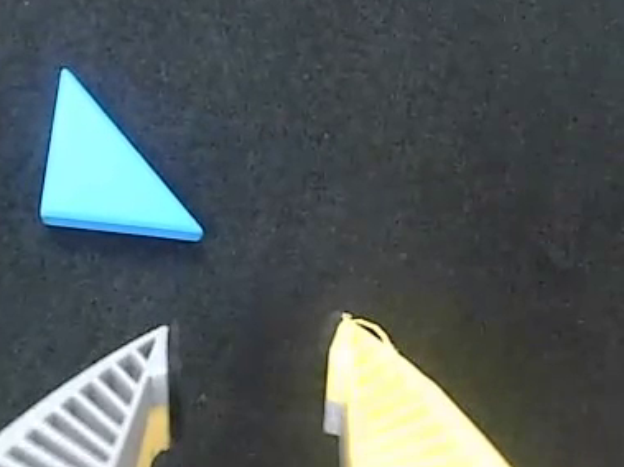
camera range to the light blue triangle at (104, 171):
15.4 cm.
depth order the point at (610, 219) vs the point at (18, 410) - farther:
The point at (610, 219).
the light blue triangle at (104, 171)–the point at (558, 364) distance:
11.0 cm.
the point at (308, 106) camera range:
17.9 cm.
